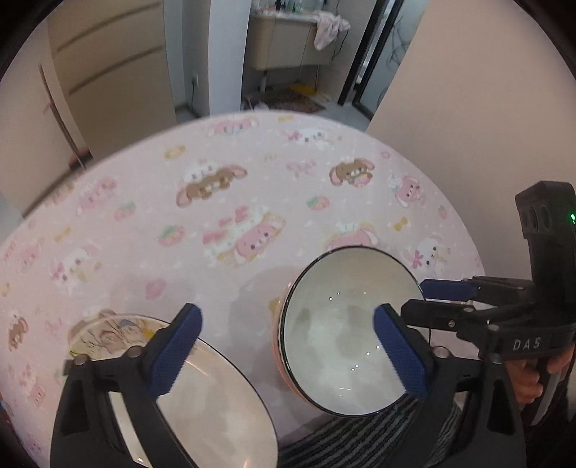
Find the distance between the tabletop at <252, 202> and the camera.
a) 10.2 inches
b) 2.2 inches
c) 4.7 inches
a)
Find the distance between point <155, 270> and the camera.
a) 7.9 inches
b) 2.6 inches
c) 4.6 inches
a)
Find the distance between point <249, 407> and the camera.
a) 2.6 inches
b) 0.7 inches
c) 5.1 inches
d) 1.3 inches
c)
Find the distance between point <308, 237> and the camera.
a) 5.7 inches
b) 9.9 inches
b)
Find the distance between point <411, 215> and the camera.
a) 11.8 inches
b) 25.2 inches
a)
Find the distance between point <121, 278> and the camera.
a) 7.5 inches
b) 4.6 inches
a)
